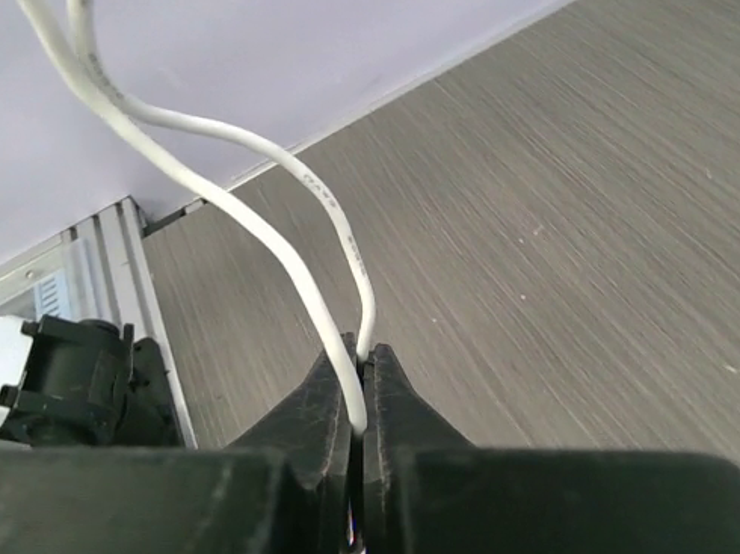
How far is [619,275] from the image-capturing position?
0.45 metres

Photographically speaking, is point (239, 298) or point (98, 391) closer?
point (98, 391)

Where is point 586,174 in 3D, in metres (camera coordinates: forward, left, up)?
(0.516, -0.189, 0.090)

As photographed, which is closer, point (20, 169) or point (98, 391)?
point (98, 391)

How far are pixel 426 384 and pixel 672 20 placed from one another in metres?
0.45

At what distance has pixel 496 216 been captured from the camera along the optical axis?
517 mm

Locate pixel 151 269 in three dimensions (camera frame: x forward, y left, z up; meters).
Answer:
(0.603, 0.223, 0.008)

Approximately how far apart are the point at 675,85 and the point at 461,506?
24.15 inches

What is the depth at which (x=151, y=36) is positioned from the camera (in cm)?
56.8

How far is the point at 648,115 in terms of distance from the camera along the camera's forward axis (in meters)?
0.53

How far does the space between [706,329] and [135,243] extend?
538mm

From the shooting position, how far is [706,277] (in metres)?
0.43

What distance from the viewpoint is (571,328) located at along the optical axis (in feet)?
1.45

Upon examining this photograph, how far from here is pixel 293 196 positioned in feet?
1.98

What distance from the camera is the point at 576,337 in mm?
435

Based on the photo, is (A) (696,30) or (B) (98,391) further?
(A) (696,30)

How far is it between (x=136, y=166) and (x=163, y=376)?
0.27m

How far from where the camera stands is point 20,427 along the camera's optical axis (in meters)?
0.36

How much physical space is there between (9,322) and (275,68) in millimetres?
393

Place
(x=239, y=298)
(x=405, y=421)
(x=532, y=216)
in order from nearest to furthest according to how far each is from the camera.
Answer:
(x=405, y=421), (x=532, y=216), (x=239, y=298)

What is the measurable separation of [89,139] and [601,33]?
1.782 ft

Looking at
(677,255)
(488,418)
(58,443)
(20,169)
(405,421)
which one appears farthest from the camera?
(20,169)

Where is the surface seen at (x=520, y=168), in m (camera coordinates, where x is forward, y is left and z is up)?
(0.540, -0.137, 0.099)
